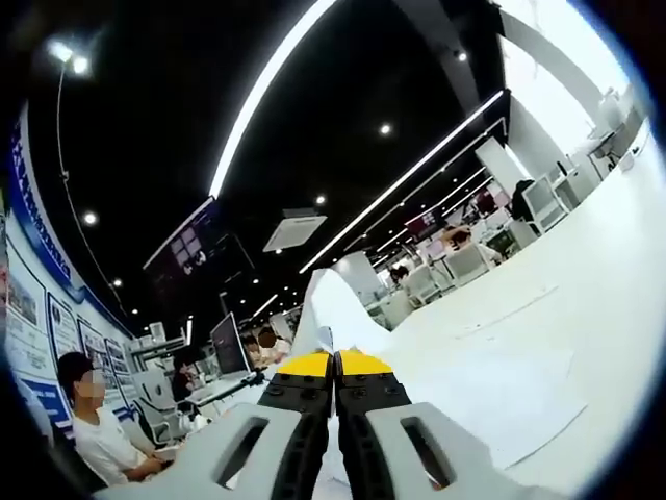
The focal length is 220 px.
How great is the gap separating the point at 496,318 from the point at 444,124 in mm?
4116

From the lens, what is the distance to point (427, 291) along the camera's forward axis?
3.540m

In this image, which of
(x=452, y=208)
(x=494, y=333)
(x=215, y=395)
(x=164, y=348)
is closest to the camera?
(x=494, y=333)

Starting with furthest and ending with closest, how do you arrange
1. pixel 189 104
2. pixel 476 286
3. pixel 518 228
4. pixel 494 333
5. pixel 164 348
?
1. pixel 164 348
2. pixel 518 228
3. pixel 189 104
4. pixel 476 286
5. pixel 494 333

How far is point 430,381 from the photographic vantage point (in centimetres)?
34.1

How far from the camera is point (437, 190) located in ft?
18.084

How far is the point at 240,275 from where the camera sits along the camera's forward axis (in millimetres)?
825

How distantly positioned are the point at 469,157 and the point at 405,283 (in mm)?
4112

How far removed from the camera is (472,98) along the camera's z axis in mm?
2612

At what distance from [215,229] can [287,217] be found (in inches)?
100.91

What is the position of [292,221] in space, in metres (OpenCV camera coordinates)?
(-0.643, -0.509, 3.419)

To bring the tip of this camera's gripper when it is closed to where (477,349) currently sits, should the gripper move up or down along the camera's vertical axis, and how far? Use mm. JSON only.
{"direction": "down", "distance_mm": 137}

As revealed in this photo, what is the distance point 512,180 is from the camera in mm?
3864

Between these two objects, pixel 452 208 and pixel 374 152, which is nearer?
pixel 374 152

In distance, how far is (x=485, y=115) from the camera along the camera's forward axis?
3.323 meters

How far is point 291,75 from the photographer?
1.583 meters

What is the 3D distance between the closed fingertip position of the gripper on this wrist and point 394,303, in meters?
3.820

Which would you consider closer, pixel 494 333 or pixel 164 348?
pixel 494 333

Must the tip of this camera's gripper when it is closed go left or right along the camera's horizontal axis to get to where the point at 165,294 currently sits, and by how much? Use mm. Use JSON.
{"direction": "left", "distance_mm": 838}

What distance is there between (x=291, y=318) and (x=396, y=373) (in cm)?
502.3

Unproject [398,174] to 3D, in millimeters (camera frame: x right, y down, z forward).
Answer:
(1309, -1603, 4127)

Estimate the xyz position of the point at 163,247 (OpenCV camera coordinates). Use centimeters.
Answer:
(-80.2, -2.9, 81.2)

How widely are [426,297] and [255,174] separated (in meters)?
3.281

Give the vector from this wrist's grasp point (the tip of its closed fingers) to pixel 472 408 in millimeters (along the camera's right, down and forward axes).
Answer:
(171, 148, 61)

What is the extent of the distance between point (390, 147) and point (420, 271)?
7.197 feet

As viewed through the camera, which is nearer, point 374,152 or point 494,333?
point 494,333

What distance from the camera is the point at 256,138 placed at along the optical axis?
2.103 m
